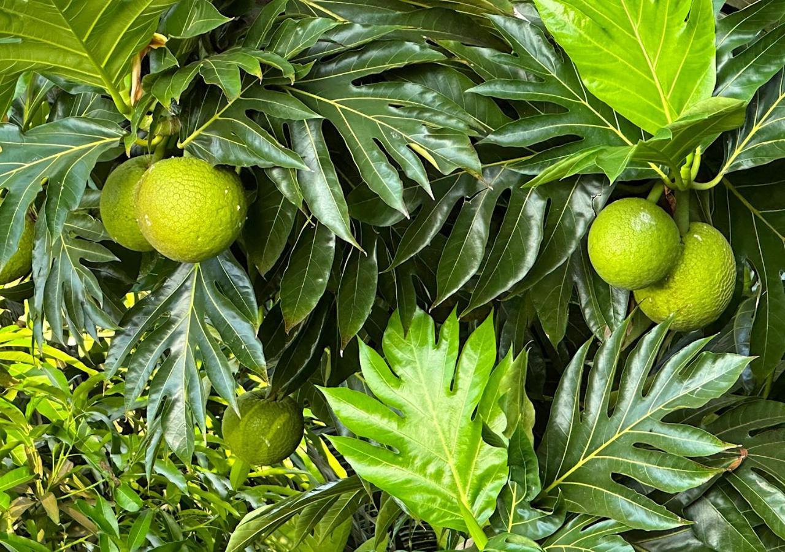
Query: Would you mind estimating how wide the shaded leaf seen at (631, 428) is?
Result: 0.26 meters.
Query: Before I pick it up, is the green breadfruit fruit seen at (190, 208) wider than 0.063 meters?
Result: Yes.
Query: distance from camera to the green breadfruit fruit seen at (190, 208)?
Result: 1.54 meters.
Query: Say the depth of the shaded leaf seen at (631, 428).
Result: 1.72 meters.
